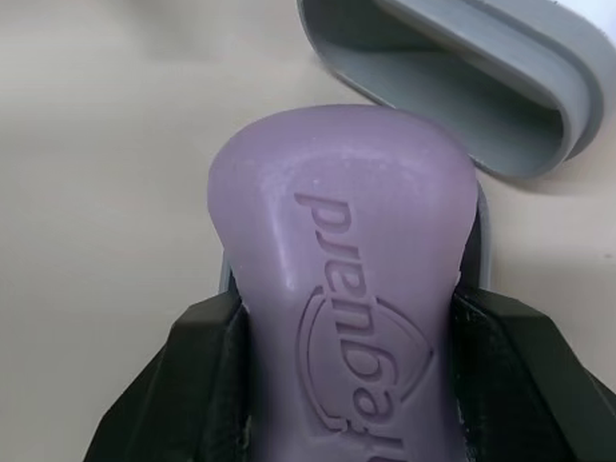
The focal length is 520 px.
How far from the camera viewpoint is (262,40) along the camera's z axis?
146 millimetres

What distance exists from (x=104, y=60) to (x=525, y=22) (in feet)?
0.369

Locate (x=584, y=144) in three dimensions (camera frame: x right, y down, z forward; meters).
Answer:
(0.053, -0.016, 0.102)

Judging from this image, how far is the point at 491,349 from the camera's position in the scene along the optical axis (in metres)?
0.073

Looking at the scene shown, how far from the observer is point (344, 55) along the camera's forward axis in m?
0.130

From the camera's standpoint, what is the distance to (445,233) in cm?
8.6

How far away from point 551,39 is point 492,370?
59 millimetres

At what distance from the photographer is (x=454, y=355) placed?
85 mm

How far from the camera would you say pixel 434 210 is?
0.085 metres

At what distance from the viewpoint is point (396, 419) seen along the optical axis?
7.7 centimetres

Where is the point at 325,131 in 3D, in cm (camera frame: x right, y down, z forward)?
(0.3, -1.6, 8.9)

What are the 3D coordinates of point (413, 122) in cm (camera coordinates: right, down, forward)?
(1.8, -1.9, 9.3)

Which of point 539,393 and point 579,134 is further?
point 579,134

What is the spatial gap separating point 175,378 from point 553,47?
8.4 centimetres

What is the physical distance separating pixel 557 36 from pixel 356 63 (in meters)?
0.049

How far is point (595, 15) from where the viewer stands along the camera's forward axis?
0.093m

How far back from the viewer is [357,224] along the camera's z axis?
0.273 feet

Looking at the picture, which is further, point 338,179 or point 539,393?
point 338,179

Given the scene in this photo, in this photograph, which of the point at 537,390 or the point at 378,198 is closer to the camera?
the point at 537,390

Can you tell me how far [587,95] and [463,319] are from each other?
4.8 cm

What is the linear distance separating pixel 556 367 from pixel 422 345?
2.1 cm
